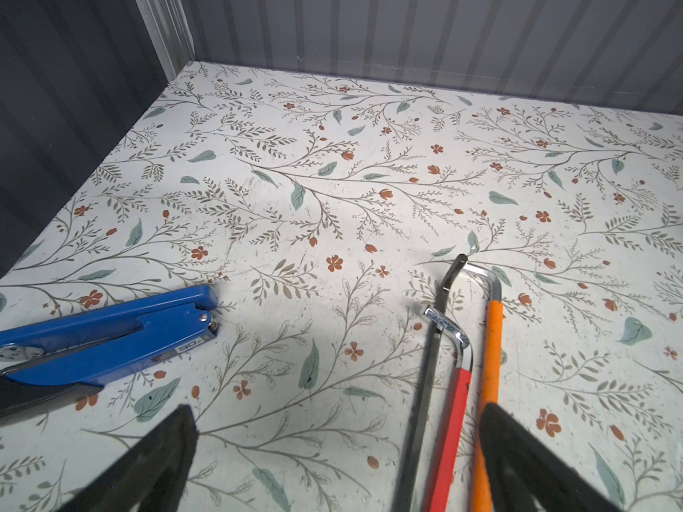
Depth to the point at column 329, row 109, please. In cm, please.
41.1 centimetres
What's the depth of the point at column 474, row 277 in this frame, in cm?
27.3 centimetres
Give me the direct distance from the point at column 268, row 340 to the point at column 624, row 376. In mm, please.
282 millimetres
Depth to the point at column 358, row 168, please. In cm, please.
34.7 centimetres
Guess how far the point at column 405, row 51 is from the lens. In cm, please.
46.8 centimetres
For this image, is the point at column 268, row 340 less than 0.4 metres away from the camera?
yes
